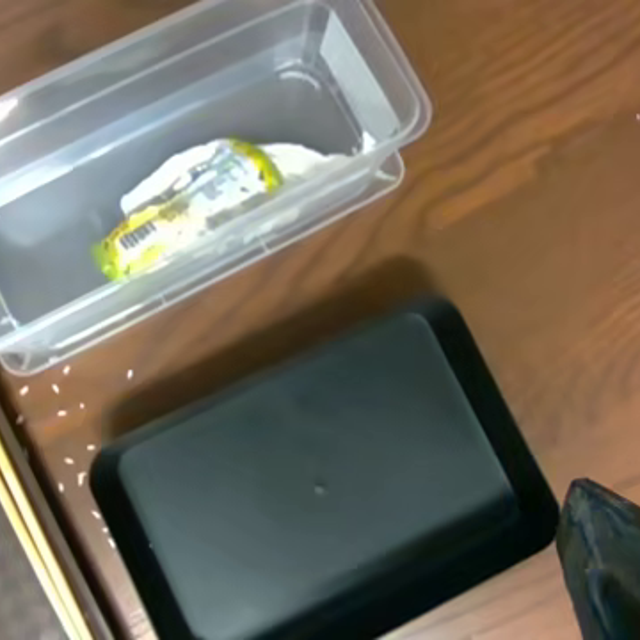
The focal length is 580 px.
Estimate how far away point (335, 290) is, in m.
0.42
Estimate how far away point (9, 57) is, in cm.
44.3
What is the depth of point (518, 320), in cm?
42.6
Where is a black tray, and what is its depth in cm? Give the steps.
Position in the image: (329, 496)
Opposite edges: (137, 587), (510, 416)
Span in pixels = sqrt((510 - 137)^2 + (587 - 416)^2) = 410 px
Physical span: about 27.6 cm
Distance = focal length * physical span / span in pixels = 580 * 27.6 / 410 = 39.0 cm
